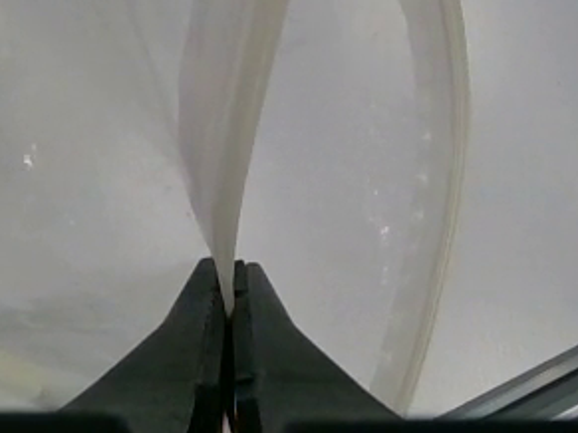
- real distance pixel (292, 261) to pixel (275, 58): 10 centimetres
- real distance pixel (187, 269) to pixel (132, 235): 3 centimetres
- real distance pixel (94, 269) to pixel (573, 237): 27 centimetres
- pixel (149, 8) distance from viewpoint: 34 centimetres
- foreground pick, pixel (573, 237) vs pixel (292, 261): Pixel (292, 261)
